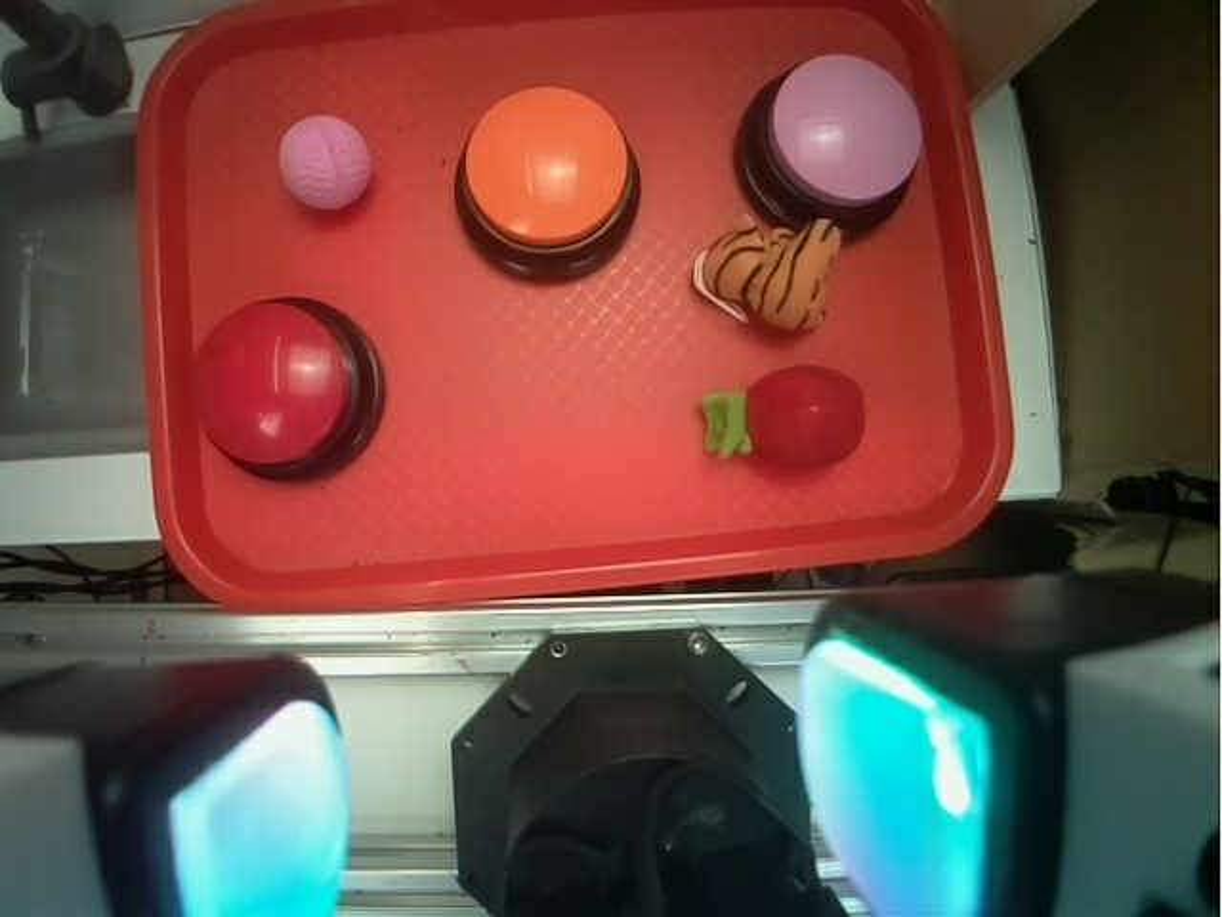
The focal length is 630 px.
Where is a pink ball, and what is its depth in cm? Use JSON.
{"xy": [327, 161], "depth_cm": 27.2}
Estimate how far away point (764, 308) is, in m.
0.278
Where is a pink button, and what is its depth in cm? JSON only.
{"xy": [835, 132], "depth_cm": 27.4}
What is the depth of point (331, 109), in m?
0.305
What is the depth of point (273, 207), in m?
0.303
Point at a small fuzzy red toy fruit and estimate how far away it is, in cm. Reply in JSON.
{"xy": [806, 419], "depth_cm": 26.7}
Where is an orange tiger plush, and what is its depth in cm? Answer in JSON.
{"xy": [776, 272], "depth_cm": 27.0}
